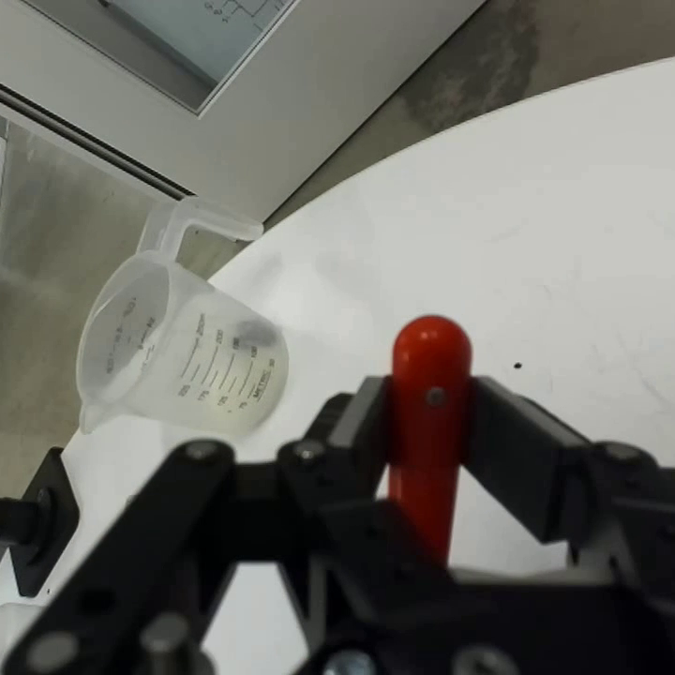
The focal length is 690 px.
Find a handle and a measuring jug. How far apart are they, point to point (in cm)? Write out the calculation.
Handle: pixel (194, 212), depth ≈ 36.1 cm
Measuring jug: pixel (181, 364), depth ≈ 32.8 cm
Difference in the image plane ≈ 7.8 cm
Depth difference = 36.1 − 32.8 = 3.3 cm
Total distance = √(difference in the image plane² + depth difference²) = √(7.8² + 3.3²) = 8.5 cm
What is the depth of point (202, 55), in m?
1.471
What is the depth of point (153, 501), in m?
0.107
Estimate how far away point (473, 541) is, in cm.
25.7
